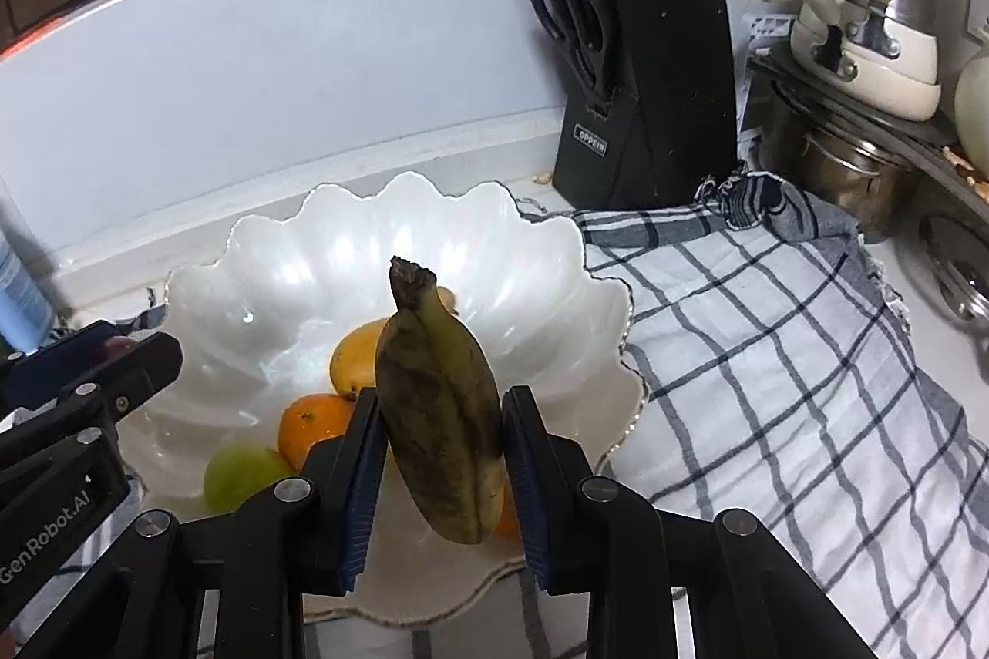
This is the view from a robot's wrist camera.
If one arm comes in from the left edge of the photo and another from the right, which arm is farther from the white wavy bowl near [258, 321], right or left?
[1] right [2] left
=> [1] right
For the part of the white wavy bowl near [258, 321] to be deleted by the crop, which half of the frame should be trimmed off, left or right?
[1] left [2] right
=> [1] left
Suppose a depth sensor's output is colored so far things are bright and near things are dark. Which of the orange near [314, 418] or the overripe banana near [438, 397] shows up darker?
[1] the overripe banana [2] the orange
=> [1] the overripe banana
